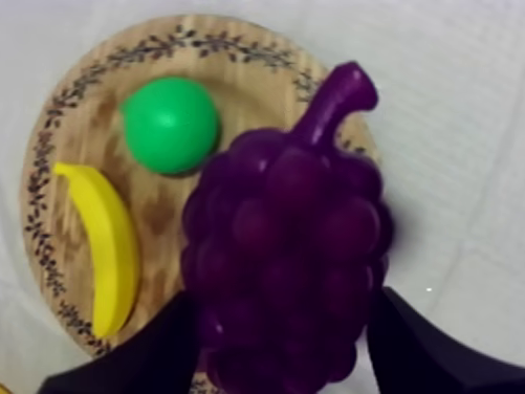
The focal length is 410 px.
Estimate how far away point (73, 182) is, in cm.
31.1
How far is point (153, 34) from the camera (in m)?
0.315
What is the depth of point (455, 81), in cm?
28.2
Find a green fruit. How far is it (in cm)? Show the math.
Location: (171, 124)
Edges: (123, 134), (219, 119)
Span in the image = √((219 - 123)² + (134 - 119)²) = 97 px
Physical span ≈ 6.8 cm
Depth = focal length · physical span / span in the image = 410 · 6.8 / 97 = 28.7 cm
